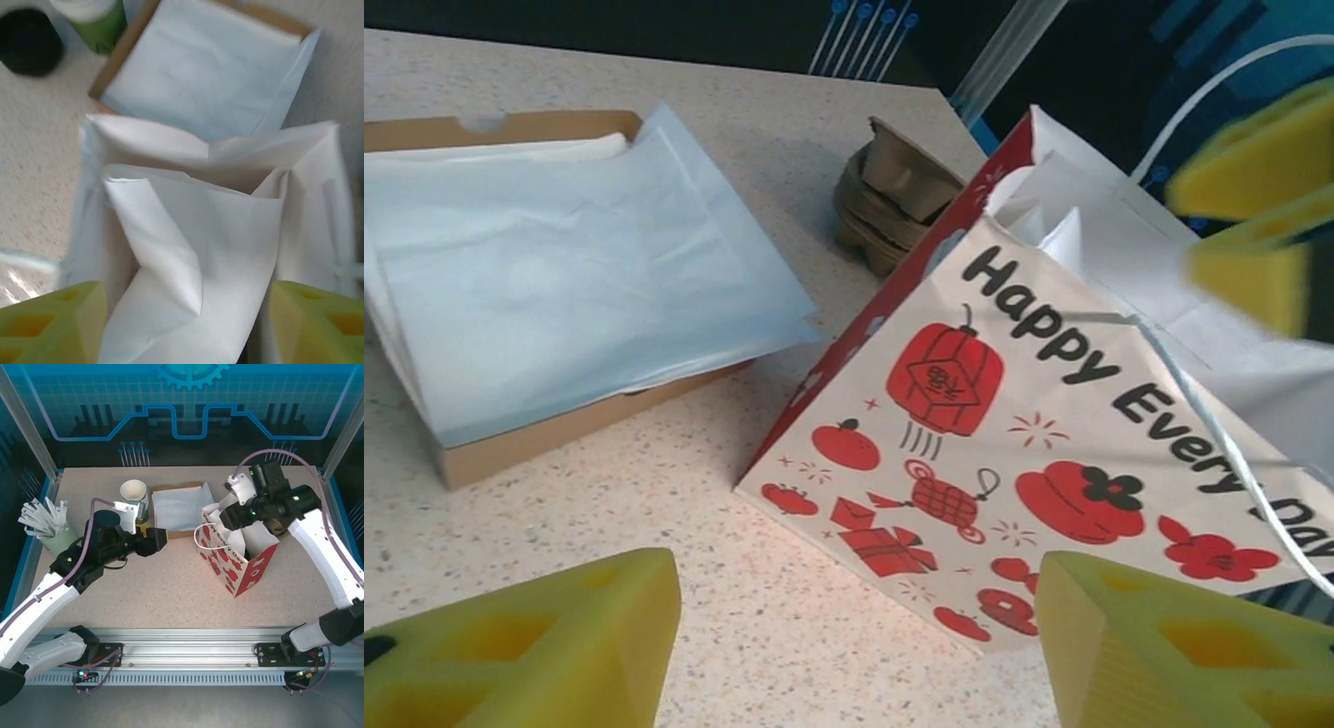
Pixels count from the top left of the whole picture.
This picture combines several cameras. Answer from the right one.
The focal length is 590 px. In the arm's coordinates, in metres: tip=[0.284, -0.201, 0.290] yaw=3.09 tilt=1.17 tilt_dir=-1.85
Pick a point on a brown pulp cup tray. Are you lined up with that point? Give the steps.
Brown pulp cup tray: at (893, 182)
Spot straight below the gripper: (598, 724)
Gap right in the image ≈ 0.118 m
Gap up in the image ≈ 0.370 m
Image right, in the arm's axes = (cos(yaw), sin(yaw)) = (cos(3.09), sin(3.09)) = (-0.999, 0.052)
Image up, in the arm's axes = (-sin(yaw), cos(yaw)) = (-0.052, -0.999)
Move = gap right × image right + gap up × image up = 0.118 × (-0.999, 0.052) + 0.370 × (-0.052, -0.999) = (-0.137, -0.363) m
Target = tip + move = (0.284, -0.201) + (-0.137, -0.363) = (0.147, -0.564) m
Distance to move = √((-0.137)² + (-0.363)²) = 0.388 m
Lined up (within 0.02 m)? 0.388 ≥ 0.02, so no
